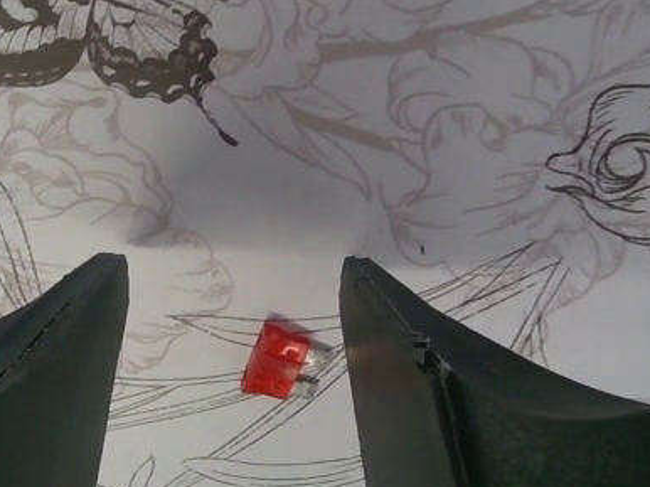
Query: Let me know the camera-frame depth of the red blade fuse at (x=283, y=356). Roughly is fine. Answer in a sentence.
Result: Relative to the camera, the red blade fuse at (x=283, y=356) sits at a depth of 0.17 metres.
